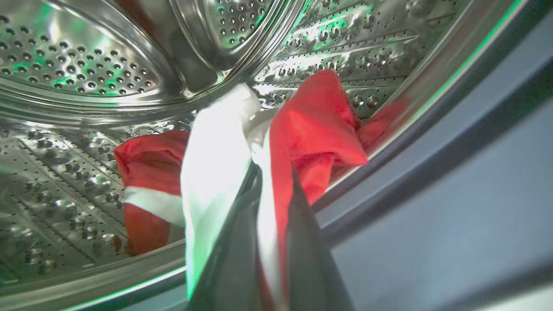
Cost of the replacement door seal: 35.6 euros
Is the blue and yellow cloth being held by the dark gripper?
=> The cloth is red and white, not blue and yellow.
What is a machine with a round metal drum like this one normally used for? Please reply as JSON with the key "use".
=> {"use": "washing laundry"}
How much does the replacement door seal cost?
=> The replacement door seal costs 35.6 euros.
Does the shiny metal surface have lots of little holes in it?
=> Yes, many small holes.
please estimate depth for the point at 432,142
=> I'd say 12.2 centimeters.
